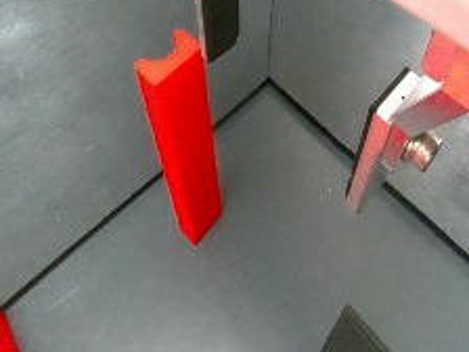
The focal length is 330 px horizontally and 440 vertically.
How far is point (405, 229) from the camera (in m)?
0.32
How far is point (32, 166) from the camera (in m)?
0.28
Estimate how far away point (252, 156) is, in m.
0.36
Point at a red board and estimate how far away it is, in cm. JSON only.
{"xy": [174, 89], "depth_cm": 20.7}
